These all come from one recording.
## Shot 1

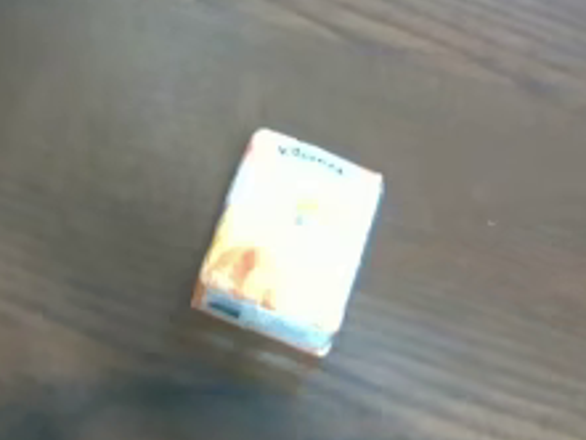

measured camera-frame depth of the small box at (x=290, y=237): 0.311 m.
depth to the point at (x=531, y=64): 0.424 m.
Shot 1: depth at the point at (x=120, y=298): 0.308 m.
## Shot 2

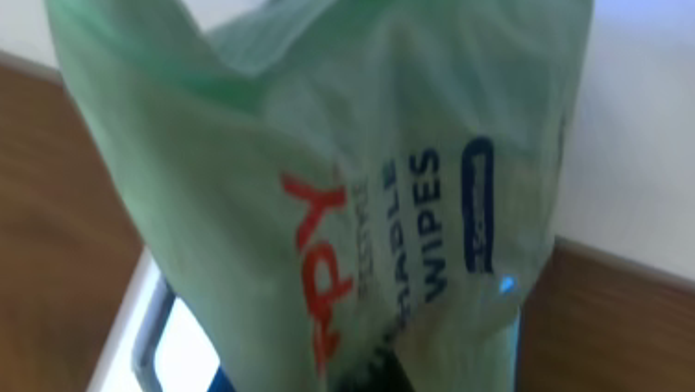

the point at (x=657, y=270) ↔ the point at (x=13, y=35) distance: 0.298 m.
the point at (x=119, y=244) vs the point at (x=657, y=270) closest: The point at (x=119, y=244).
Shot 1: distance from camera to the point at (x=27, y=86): 0.343 m.
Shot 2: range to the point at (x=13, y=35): 0.247 m.
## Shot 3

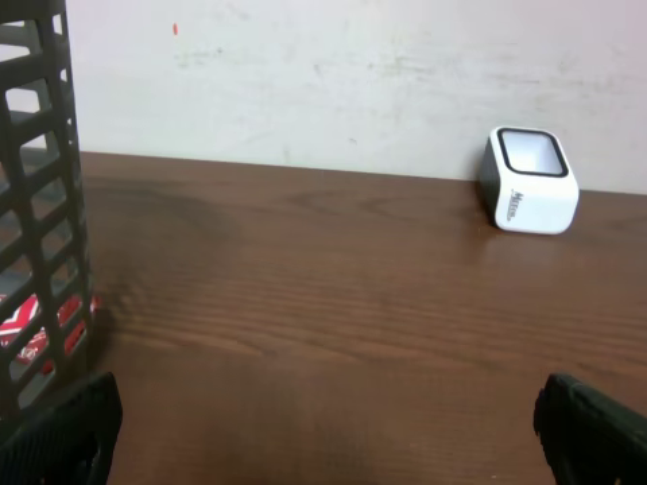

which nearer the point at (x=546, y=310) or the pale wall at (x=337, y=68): The point at (x=546, y=310).
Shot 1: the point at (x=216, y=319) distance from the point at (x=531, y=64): 0.212 m.
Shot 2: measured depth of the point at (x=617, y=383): 0.245 m.
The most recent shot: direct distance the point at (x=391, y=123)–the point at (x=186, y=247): 0.303 m.
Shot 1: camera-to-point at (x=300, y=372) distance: 0.313 m.
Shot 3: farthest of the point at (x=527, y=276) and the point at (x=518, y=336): The point at (x=527, y=276).
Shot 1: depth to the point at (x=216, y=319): 0.314 m.
